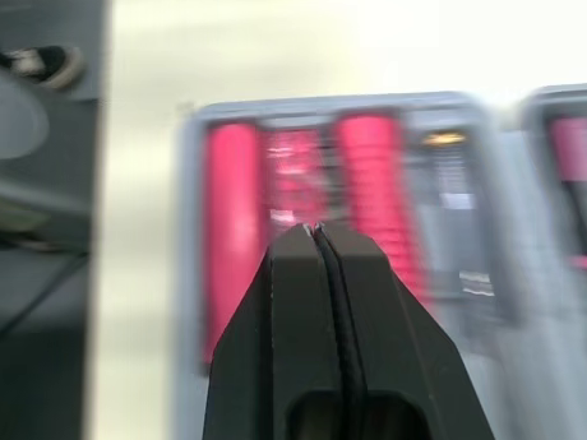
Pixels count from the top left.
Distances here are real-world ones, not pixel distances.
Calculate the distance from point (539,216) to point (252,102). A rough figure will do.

roughly 0.12 m

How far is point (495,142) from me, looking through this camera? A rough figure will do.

roughly 0.20 m

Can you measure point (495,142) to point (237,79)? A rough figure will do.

roughly 0.12 m

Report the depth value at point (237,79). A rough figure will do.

roughly 0.23 m

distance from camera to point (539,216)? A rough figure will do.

roughly 0.19 m

